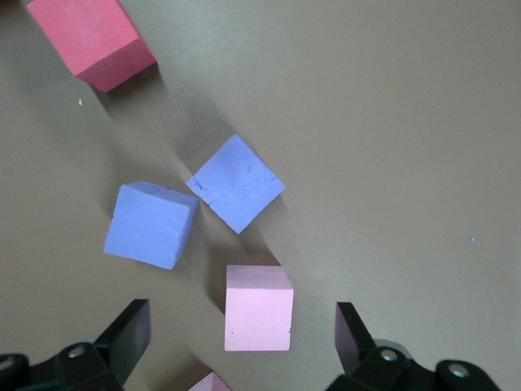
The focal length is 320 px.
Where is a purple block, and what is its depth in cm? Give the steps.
Location: (236, 183)
Endpoints: (211, 158), (262, 210)
Span in the image = sqrt((262 - 211)^2 + (210 - 158)^2) = 73 px
True span ≈ 6.1 cm
Depth = focal length * true span / span in the image = 320 * 6.1 / 73 = 26.7 cm
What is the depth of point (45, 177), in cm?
30.7
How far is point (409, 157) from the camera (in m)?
0.338
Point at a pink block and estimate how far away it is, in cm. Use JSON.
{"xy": [93, 34], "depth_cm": 24.0}
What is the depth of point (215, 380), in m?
0.345
